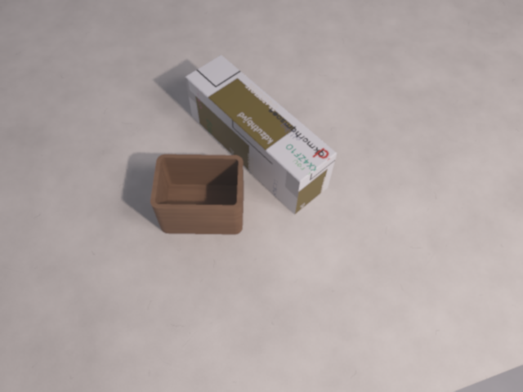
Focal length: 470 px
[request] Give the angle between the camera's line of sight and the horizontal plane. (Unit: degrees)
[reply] 60 degrees
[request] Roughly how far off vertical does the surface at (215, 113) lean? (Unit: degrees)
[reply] 0 degrees
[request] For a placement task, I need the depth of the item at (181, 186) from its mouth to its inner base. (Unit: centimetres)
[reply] 4.3 cm
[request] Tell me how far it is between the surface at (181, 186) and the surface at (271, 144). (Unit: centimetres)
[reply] 9.7 cm
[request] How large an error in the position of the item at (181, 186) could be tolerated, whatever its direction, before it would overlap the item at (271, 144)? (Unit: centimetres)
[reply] 1.5 cm
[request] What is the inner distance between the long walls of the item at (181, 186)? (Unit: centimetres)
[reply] 4.4 cm
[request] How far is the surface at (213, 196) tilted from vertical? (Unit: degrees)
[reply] 90 degrees
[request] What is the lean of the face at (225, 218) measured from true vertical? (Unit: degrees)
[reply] 0 degrees
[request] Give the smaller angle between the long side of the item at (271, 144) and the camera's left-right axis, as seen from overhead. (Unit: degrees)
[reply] 48 degrees
